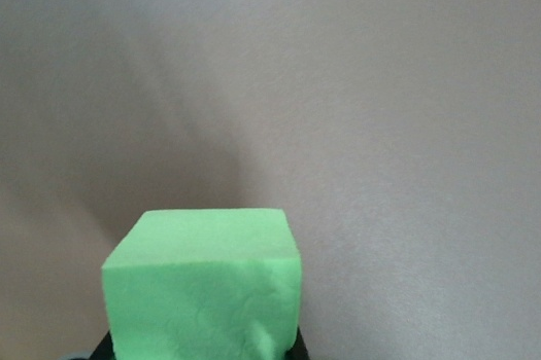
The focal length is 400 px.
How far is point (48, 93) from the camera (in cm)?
20.7
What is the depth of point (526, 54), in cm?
19.6
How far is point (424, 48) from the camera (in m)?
0.197
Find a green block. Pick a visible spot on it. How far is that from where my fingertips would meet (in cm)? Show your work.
Where the fingertips would meet: at (207, 346), depth: about 16.4 cm
Green block: at (203, 283), depth: about 11.8 cm
Forward = object depth - fingertip depth = 11.8 - 16.4 = -4.6 cm
Right of the fingertips: about 0.2 cm
Down from the fingertips: about -3.6 cm
Distance = sqrt(forward^2 + right^2 + down^2) = sqrt((-4.6)^2 + 0.2^2 + (-3.6)^2) = 5.8 cm
